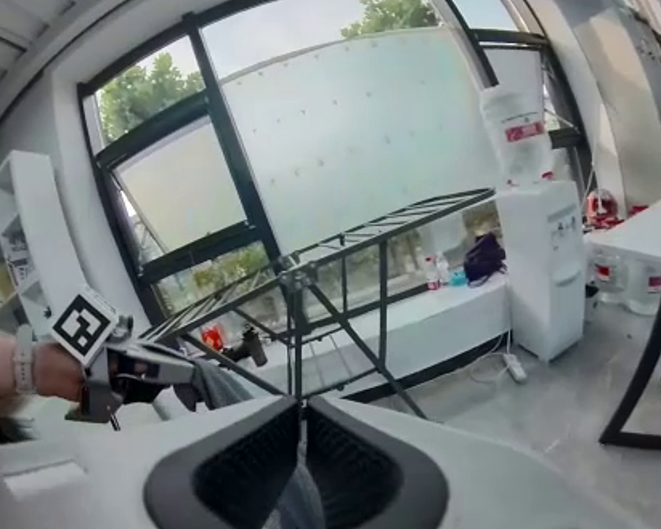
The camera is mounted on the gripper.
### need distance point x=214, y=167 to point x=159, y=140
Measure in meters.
Approx. 0.420 m.

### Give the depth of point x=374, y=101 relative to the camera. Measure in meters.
Approx. 1.297 m.

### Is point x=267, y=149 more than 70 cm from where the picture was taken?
Yes.

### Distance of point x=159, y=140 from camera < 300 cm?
Yes.

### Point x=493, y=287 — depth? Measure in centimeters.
Approx. 118.3 cm.

